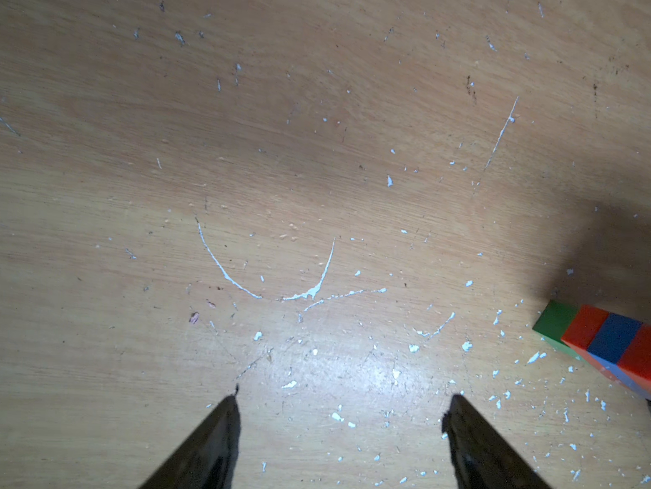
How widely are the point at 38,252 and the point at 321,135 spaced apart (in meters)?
0.20

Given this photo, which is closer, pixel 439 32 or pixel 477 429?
pixel 477 429

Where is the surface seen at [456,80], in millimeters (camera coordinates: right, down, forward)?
(102, -119, 216)

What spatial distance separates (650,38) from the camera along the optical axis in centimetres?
23.7

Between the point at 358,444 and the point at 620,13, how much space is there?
410 millimetres

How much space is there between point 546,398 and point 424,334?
150mm

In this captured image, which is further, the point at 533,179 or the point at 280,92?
the point at 533,179

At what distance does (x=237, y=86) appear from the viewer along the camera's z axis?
0.20 m

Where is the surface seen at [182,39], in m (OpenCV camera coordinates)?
(-0.092, -0.124, 0.188)

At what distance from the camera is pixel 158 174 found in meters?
0.19

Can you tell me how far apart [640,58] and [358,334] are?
334mm

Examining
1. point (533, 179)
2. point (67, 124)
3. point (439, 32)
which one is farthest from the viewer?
point (533, 179)

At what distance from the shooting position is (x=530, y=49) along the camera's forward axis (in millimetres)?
222

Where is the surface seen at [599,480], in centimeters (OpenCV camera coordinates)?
(29.6, 23.9, 28.5)

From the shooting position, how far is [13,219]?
18.6 cm

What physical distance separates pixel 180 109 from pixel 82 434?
8.84 inches

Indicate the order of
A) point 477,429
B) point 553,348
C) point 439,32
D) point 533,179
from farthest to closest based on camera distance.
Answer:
1. point 553,348
2. point 533,179
3. point 439,32
4. point 477,429

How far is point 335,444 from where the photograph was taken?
23.5cm

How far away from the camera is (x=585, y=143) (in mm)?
238

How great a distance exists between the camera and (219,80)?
193mm

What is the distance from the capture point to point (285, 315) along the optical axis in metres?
0.22

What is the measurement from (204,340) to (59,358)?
0.308 ft
